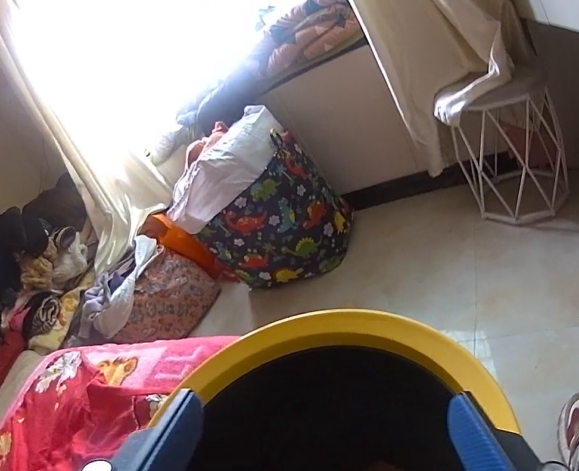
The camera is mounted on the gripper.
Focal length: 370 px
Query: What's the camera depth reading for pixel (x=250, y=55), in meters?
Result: 1.39 m
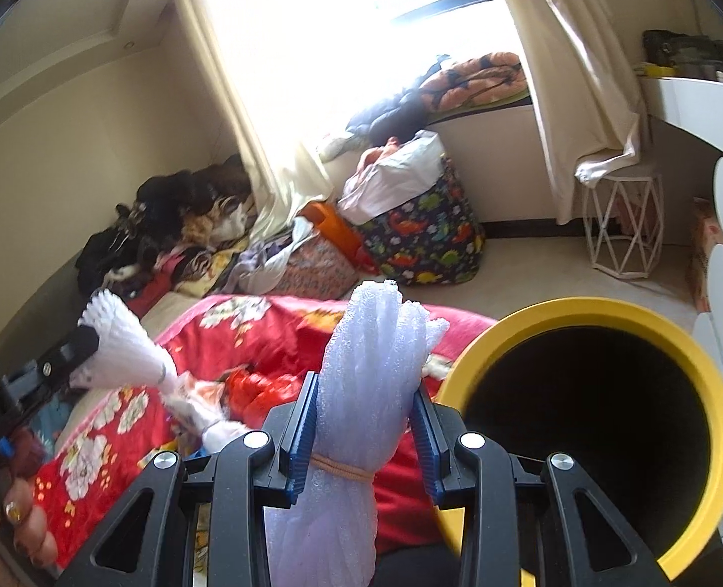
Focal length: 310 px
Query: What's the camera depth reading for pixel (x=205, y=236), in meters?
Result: 1.65 m
